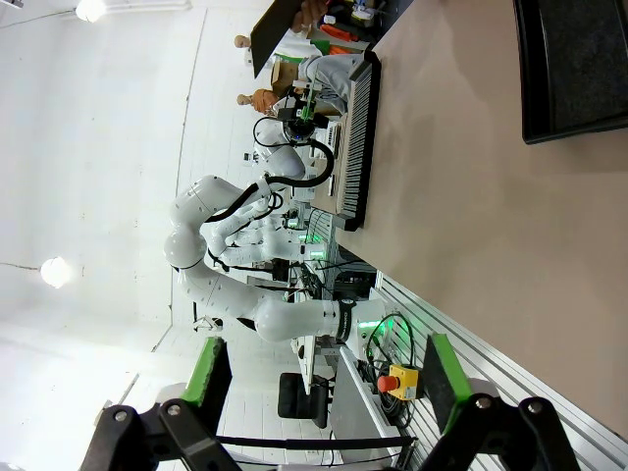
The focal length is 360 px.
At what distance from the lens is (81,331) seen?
454.6cm

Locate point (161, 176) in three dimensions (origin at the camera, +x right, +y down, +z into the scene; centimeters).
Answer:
(-239.7, -107.9, 504.5)

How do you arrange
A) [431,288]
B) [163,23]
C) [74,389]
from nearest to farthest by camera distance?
[431,288] → [74,389] → [163,23]

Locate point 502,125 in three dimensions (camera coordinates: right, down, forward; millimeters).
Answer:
(216, -139, 352)

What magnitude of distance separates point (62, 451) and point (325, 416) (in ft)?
8.204

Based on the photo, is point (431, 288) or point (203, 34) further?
point (203, 34)

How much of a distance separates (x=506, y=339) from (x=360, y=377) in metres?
0.865

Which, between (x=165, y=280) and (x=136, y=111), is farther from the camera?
(x=165, y=280)

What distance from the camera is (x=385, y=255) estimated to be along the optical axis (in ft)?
2.372

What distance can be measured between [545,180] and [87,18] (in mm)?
4361

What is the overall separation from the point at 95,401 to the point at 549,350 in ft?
13.711

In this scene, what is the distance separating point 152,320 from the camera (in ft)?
18.038

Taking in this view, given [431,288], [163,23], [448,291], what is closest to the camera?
[448,291]

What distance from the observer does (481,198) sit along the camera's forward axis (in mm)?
397

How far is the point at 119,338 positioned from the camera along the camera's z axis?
4.708 m

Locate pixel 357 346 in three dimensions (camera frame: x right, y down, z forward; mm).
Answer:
(127, 308, 1040)

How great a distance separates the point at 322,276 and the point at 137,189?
161.36 inches

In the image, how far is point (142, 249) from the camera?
5.237 m

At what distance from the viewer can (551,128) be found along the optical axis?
0.862 feet

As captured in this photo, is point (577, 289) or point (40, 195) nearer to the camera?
point (577, 289)

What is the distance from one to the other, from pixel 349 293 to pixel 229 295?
1.547 meters

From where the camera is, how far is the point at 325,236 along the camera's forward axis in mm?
2354

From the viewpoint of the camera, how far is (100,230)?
4.986 metres
